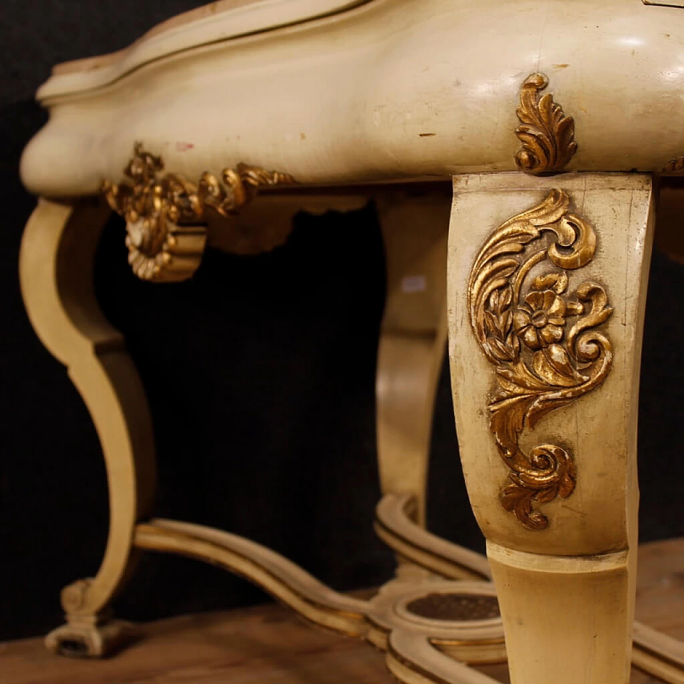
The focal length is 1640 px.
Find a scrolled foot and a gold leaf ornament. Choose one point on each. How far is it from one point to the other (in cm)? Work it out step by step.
Scrolled foot: pixel (90, 637), depth ≈ 186.4 cm
Gold leaf ornament: pixel (536, 342), depth ≈ 106.4 cm
Difference across the image ≈ 53.1 cm
Depth difference = 186.4 - 106.4 = 80.0 cm
Straight-line distance = sqrt(difference across the image^2 + depth difference^2) = sqrt(53.1^2 + 80.0^2) = 96.0 cm
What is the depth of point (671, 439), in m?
2.40
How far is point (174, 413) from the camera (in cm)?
203.2
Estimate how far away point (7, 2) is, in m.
1.88
